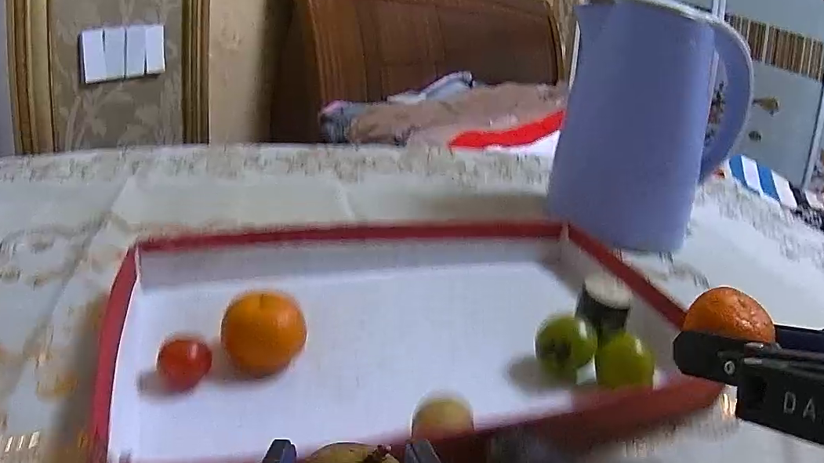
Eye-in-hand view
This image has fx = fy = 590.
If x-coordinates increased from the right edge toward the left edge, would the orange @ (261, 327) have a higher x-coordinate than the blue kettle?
Yes

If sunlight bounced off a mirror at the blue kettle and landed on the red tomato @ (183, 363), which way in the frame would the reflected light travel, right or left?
Left

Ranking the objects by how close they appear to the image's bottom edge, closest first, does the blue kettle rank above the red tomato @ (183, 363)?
No

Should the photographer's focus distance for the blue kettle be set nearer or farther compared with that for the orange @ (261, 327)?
Farther

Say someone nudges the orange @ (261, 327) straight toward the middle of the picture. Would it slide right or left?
Right

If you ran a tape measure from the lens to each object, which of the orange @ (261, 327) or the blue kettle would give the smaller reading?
The orange

